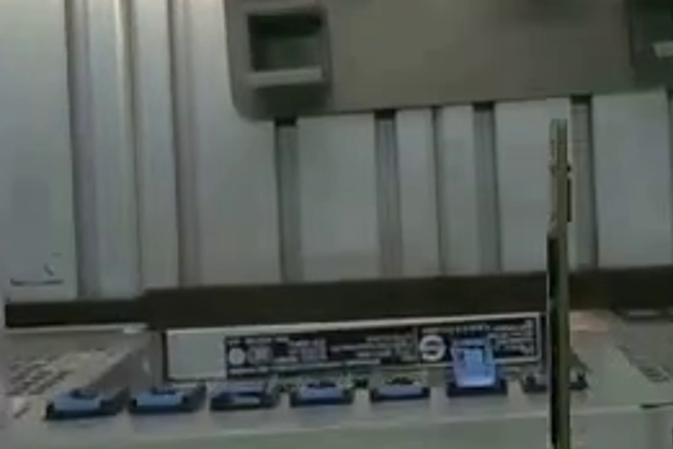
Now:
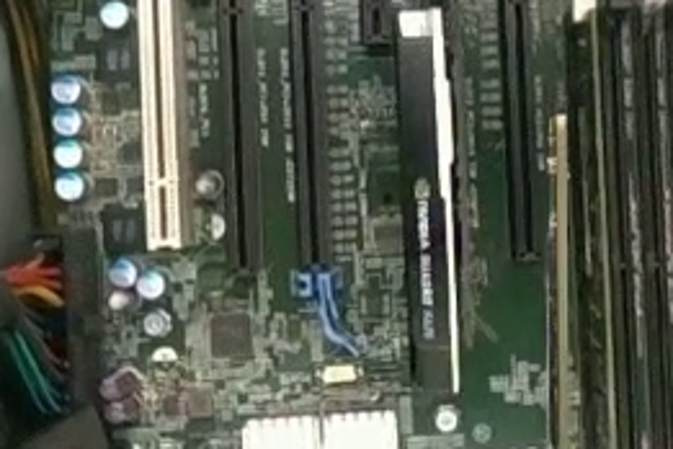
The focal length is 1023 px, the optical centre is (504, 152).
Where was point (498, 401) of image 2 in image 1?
out of view
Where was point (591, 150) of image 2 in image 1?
out of view
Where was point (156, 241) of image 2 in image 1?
out of view
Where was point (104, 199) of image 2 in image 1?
out of view
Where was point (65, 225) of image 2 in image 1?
out of view
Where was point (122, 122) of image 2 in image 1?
out of view
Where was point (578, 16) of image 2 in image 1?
out of view
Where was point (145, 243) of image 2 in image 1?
out of view
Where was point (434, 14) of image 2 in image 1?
out of view
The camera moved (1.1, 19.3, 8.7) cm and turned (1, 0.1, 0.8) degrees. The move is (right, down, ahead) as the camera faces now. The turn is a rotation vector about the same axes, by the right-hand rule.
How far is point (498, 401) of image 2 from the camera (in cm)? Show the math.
In image 1: out of view, so can't triangulate
Estimated depth ~ 30.3 cm
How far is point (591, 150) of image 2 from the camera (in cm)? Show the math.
In image 1: out of view, so can't triangulate
Estimated depth ~ 30.3 cm
